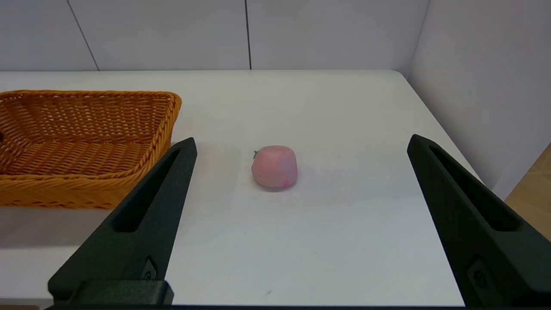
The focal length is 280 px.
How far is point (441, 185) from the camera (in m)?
0.096
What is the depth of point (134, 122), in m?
0.461
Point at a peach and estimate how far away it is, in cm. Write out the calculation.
Position in the image: (273, 166)
Edge pixels: (251, 168), (297, 168)
Size in the image = 297 − 251 = 46 px
Real size ≈ 6.5 cm
Depth = focal length × real size ÷ size in the image = 280 × 6.5 ÷ 46 = 39.6 cm
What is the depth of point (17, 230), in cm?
35.1
